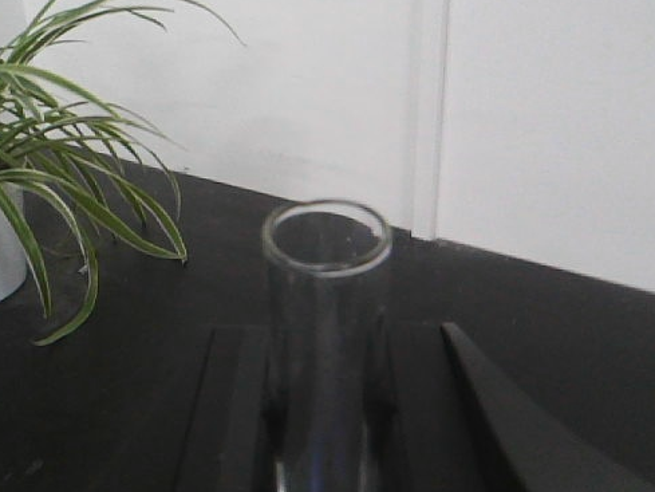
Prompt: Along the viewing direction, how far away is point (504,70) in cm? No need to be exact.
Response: approx. 68 centimetres

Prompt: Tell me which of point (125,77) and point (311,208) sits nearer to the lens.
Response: point (311,208)

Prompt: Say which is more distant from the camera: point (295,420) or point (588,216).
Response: point (588,216)

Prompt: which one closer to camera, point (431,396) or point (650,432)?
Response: point (431,396)

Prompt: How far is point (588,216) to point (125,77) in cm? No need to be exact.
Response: approx. 69 centimetres

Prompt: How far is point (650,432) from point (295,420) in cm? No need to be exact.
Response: approx. 49 centimetres

